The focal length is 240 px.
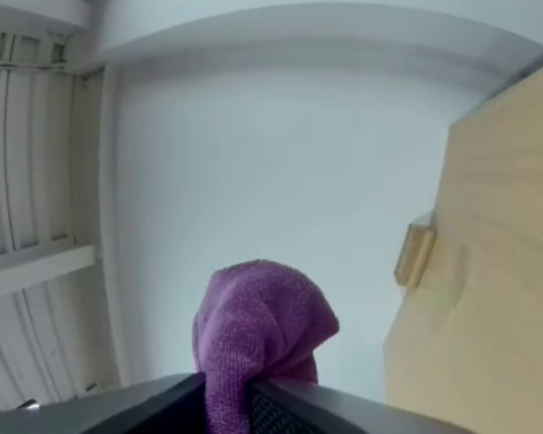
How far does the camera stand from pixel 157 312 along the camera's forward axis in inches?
56.09

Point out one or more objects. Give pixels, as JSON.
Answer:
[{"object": "purple cloth", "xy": [264, 317]}]

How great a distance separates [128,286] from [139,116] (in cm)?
112.4

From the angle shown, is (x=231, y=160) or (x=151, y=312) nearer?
(x=231, y=160)

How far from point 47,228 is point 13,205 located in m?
0.286

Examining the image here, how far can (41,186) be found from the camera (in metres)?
1.168

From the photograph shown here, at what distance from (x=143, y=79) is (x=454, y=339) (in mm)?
1715

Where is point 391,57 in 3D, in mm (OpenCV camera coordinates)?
(466, -611, 839)

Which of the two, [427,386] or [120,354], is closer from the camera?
[427,386]

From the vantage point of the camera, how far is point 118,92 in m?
1.266

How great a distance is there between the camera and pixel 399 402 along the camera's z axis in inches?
23.04

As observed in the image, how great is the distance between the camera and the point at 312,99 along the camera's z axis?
96.1cm

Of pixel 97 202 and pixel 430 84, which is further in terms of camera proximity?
pixel 97 202

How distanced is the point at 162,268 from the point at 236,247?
0.541 m

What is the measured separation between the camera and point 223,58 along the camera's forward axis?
1.044m

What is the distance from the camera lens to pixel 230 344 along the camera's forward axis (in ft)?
0.294

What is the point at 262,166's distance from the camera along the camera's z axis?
1068 mm

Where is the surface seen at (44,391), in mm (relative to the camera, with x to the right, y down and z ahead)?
(-1817, 1383, 1156)
